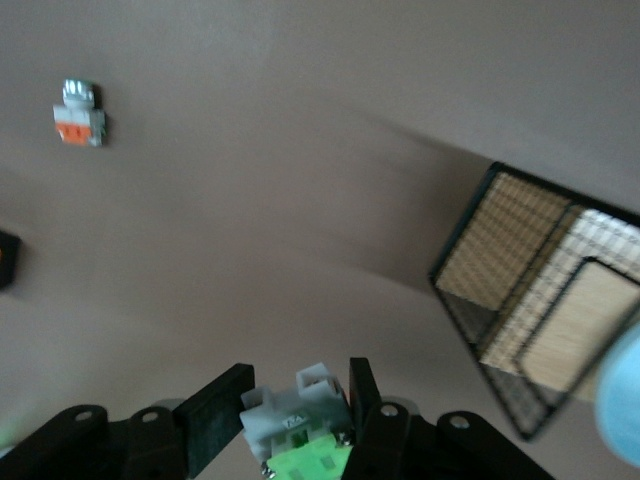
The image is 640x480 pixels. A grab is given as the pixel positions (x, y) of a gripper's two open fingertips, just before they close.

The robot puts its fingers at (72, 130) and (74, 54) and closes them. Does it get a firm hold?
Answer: No

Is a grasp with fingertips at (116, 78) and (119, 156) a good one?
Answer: No

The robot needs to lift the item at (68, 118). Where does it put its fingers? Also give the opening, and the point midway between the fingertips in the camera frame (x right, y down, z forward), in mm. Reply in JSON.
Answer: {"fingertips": [[57, 140], [112, 88]], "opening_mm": 90, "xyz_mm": [-258, -140, 415]}

